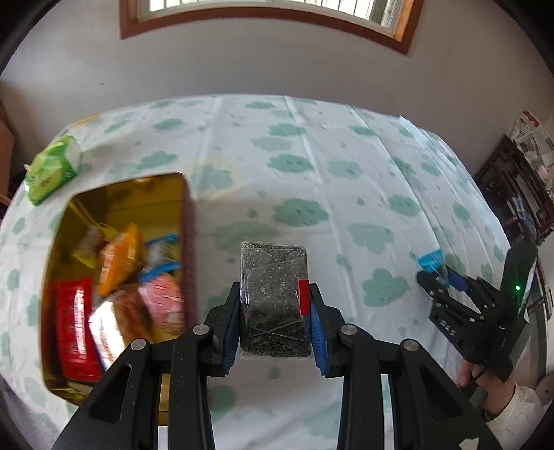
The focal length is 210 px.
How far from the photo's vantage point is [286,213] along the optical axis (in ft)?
0.838

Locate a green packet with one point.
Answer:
[52,168]

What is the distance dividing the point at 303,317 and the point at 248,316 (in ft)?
0.088

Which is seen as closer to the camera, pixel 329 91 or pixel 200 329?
pixel 200 329

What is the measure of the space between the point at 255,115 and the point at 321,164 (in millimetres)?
185

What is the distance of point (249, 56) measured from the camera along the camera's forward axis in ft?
2.550

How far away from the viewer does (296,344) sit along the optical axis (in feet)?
0.308

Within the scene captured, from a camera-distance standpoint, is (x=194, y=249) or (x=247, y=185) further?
(x=247, y=185)

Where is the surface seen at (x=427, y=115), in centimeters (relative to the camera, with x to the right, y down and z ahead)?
(104.2, -82.8, 102.0)

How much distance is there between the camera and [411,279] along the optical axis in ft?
0.744

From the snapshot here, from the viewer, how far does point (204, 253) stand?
0.216m

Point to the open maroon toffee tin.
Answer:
(188, 249)

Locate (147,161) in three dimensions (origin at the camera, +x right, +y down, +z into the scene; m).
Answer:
(-0.205, -0.119, 0.282)

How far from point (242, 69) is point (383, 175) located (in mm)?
964

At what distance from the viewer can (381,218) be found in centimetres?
27.1

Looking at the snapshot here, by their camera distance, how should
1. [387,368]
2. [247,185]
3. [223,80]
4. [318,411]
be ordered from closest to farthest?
[387,368] < [318,411] < [247,185] < [223,80]

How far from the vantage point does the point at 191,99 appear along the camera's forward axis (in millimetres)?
412

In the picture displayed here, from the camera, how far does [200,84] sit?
2.854 ft

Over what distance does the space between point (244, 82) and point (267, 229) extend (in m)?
1.038
